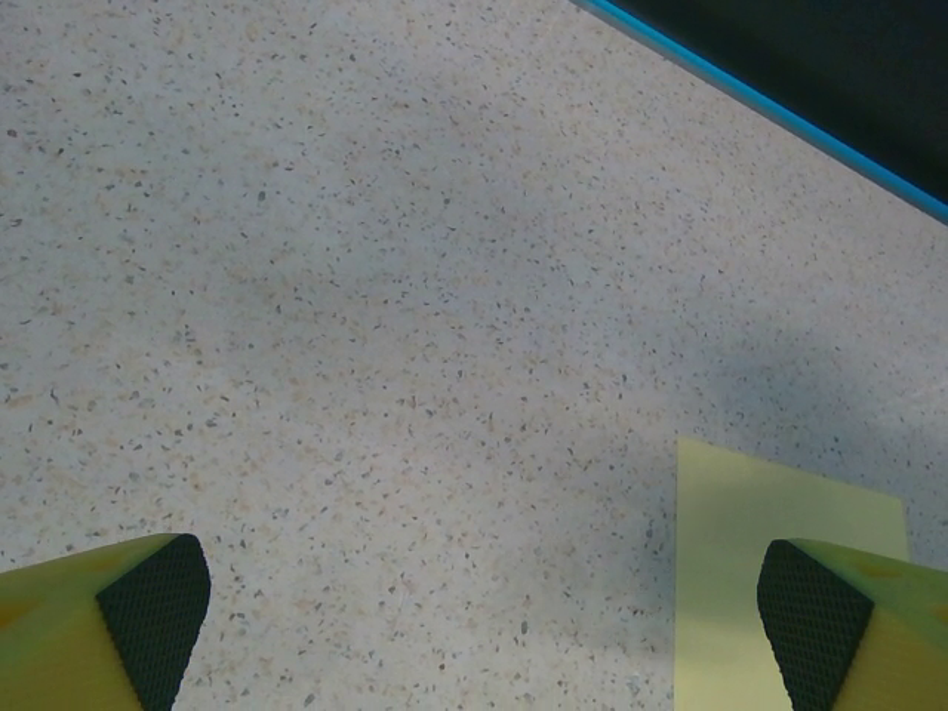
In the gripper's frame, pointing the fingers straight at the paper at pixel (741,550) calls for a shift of 145 millimeters right and 170 millimeters down.
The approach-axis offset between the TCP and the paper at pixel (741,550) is 171 millimeters.
